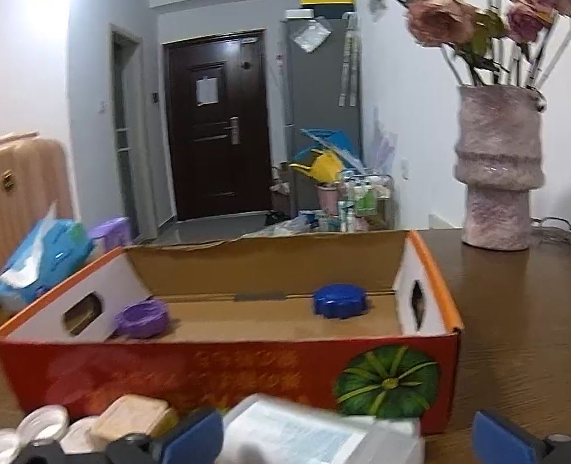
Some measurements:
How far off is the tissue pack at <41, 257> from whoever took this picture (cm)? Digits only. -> 46.8
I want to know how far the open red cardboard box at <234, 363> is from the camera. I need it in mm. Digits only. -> 231
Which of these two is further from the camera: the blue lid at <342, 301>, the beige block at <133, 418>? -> blue lid
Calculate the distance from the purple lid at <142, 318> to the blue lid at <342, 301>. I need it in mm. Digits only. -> 200
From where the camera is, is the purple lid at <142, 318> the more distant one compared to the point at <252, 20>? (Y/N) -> N
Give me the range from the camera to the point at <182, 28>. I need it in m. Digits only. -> 4.554
